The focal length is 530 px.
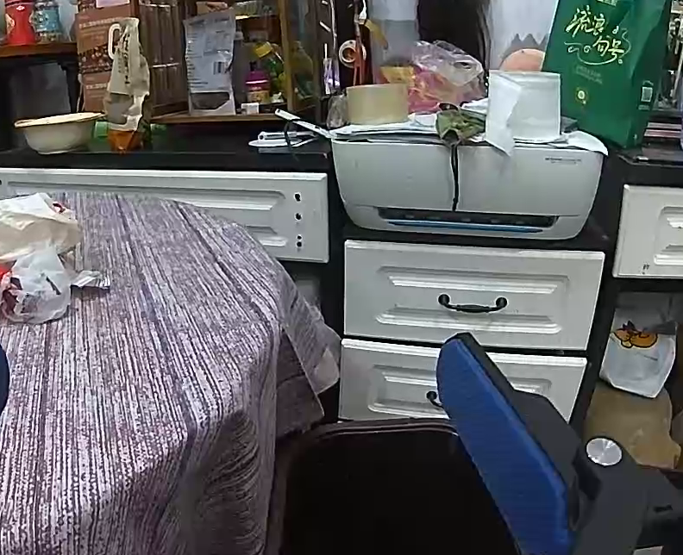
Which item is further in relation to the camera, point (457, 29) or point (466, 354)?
point (457, 29)

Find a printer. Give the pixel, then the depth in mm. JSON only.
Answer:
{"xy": [467, 182], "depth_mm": 731}

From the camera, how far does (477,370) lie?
4.16 inches

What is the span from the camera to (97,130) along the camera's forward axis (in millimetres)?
1008

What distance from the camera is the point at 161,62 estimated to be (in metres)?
1.05

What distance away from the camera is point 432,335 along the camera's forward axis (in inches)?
34.82

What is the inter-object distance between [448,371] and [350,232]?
74.6cm

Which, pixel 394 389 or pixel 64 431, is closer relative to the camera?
pixel 64 431

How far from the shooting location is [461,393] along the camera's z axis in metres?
0.11

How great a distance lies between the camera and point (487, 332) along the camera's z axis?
33.86 inches

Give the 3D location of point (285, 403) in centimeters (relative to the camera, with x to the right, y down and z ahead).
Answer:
(-4.6, 11.2, 46.0)

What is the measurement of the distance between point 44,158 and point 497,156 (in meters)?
0.87

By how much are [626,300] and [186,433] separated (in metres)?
1.07

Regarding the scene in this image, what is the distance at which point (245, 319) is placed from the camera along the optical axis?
39.5 cm

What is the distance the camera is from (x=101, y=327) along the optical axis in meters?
0.37

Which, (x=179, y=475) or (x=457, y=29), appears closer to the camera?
(x=179, y=475)

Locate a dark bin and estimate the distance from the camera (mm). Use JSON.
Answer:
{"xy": [395, 548], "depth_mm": 584}

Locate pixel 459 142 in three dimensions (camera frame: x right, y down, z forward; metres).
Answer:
(0.165, -0.177, 0.698)

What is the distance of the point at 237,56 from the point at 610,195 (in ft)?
2.51
